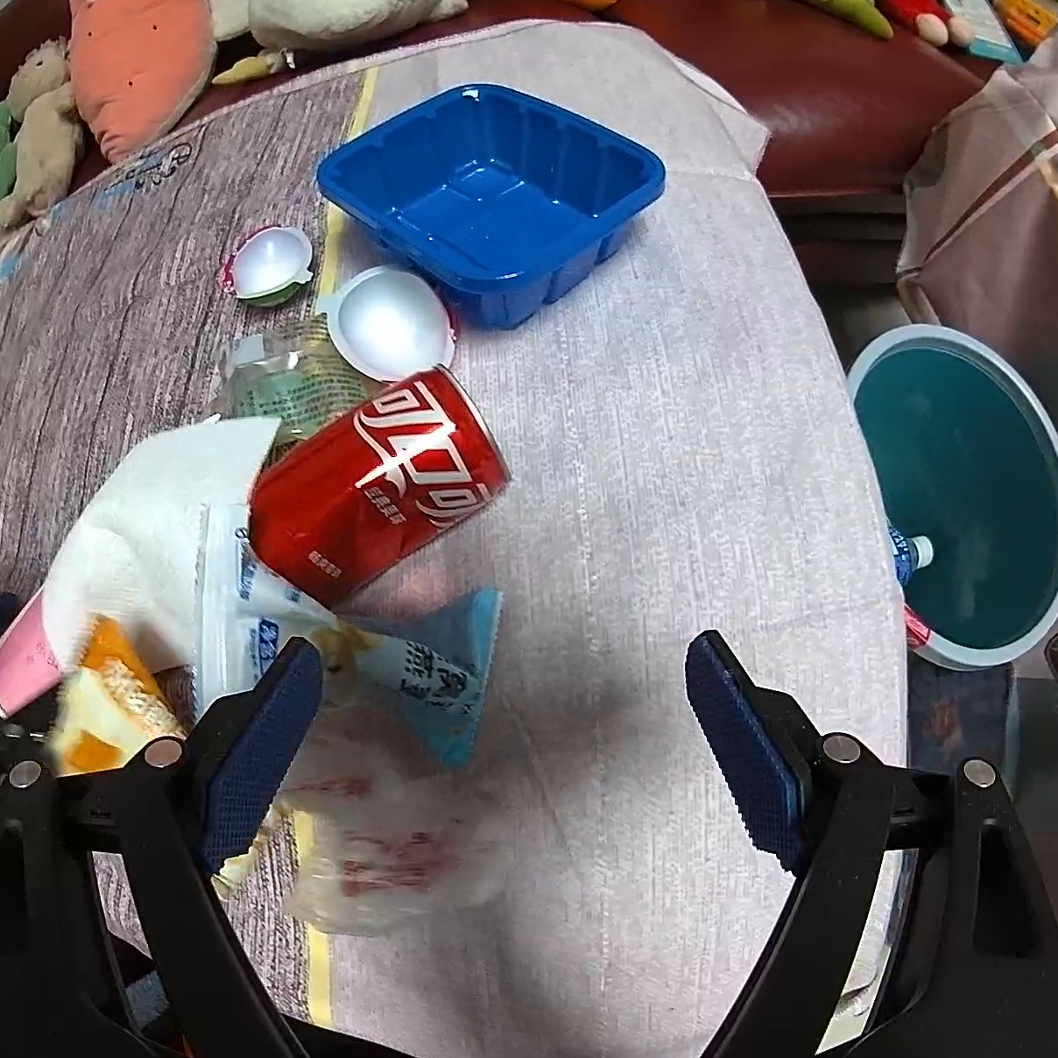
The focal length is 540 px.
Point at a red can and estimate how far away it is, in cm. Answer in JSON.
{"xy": [381, 497], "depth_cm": 17.7}
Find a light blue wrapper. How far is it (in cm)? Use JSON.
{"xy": [440, 671], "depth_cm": 17.5}
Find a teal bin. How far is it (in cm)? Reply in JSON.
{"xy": [966, 497], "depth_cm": 35.4}
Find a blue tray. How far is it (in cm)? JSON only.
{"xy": [494, 199], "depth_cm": 27.4}
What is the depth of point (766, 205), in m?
0.259
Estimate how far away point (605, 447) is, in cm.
22.2
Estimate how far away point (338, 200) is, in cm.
21.6
